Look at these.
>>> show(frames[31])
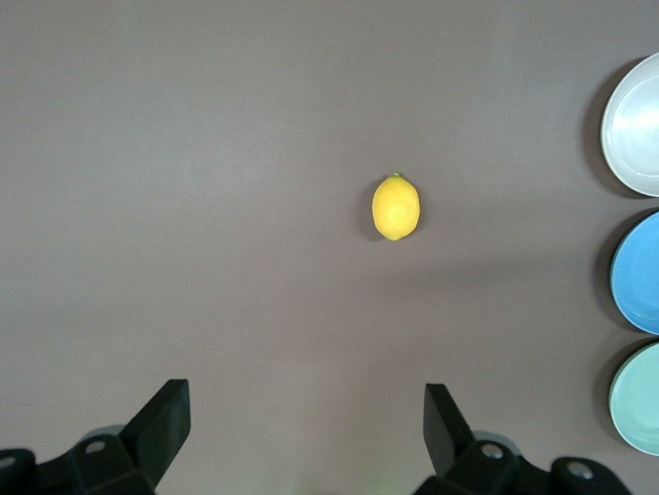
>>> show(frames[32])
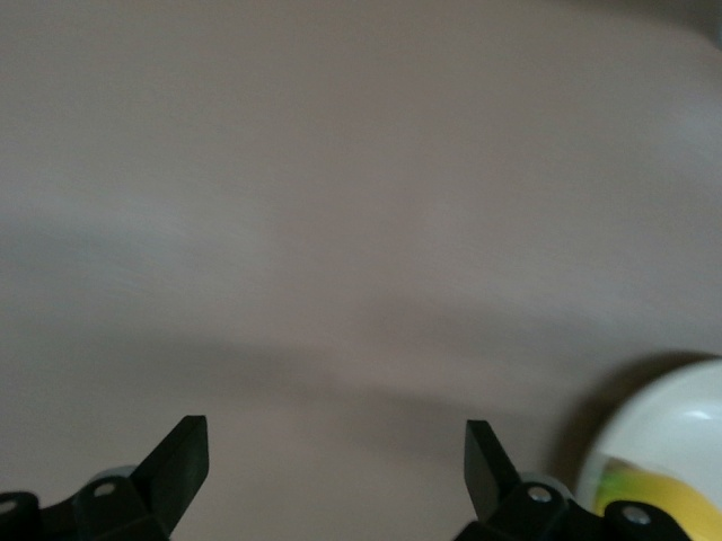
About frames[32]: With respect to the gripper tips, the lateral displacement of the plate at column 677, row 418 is 7.9 in right.
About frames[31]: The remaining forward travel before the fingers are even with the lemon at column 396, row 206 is 15.0 in.
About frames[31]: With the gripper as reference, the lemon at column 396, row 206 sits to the right.
